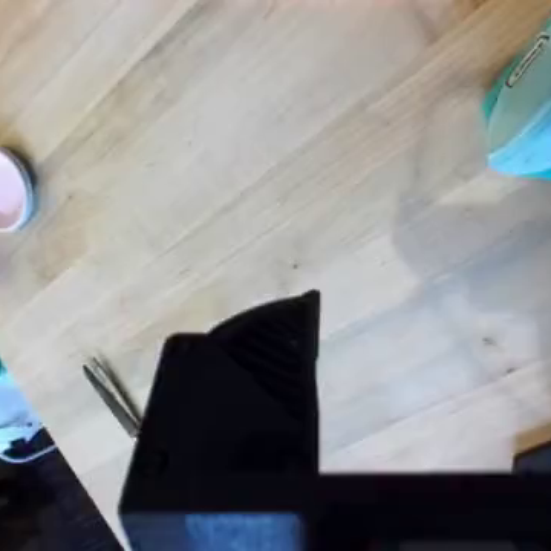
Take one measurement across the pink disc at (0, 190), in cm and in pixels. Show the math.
True size ≈ 8.3 cm
Endpoints: (0, 147), (0, 231)
Size in pixels = 231 - 147 = 84 px
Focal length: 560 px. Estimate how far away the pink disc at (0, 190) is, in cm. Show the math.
Depth = focal length · true size / size in pixels = 560 · 8.3 / 84 = 55.3 cm
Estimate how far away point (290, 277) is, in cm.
45.7
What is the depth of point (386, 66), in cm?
39.3
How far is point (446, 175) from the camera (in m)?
0.395
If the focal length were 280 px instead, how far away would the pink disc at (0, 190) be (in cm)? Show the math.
Depth = focal length · true size / size in pixels = 280 · 8.3 / 84 = 27.7 cm
